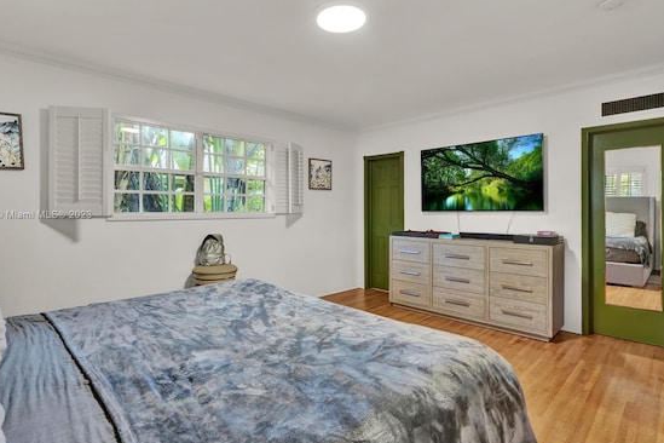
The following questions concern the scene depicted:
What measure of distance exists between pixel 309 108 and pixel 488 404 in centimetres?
366

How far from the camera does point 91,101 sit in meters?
2.93

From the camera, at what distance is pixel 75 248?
2.86 meters

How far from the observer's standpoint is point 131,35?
2380 mm

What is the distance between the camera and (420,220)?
4.69m

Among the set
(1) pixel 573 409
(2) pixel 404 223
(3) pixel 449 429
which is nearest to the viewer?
(3) pixel 449 429

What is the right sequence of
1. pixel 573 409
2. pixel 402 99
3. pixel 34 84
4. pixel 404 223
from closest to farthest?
pixel 573 409, pixel 34 84, pixel 402 99, pixel 404 223

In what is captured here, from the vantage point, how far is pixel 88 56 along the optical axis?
2690mm

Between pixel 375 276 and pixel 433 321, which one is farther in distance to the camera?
pixel 375 276

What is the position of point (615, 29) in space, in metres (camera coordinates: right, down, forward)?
(1.91, -1.30, 2.37)

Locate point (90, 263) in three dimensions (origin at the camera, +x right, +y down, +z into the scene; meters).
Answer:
(-2.07, 0.35, 2.93)

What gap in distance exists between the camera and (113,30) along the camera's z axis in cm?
232

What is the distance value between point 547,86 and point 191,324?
378cm

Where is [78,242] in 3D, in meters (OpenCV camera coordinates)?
(-2.13, 0.18, 2.87)

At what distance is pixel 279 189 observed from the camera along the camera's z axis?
4257mm

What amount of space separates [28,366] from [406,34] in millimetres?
2648

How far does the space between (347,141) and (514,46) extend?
2.87 metres

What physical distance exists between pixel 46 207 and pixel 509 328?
430 cm

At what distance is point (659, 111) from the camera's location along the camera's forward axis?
10.0ft

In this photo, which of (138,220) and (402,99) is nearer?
(138,220)

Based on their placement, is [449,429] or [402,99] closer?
[449,429]

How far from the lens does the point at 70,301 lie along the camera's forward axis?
9.29 ft

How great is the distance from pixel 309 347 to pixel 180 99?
3.10 m
